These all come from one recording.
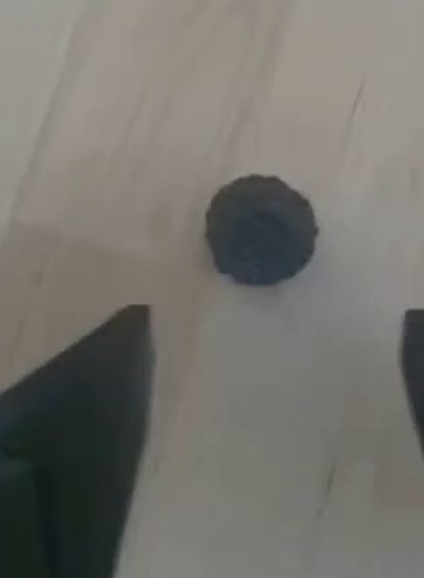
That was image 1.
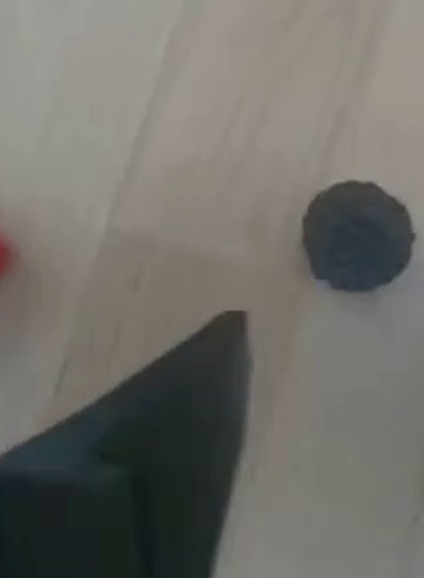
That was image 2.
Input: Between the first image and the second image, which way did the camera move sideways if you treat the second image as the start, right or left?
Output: Right.
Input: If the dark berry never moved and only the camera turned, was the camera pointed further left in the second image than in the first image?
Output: Yes.
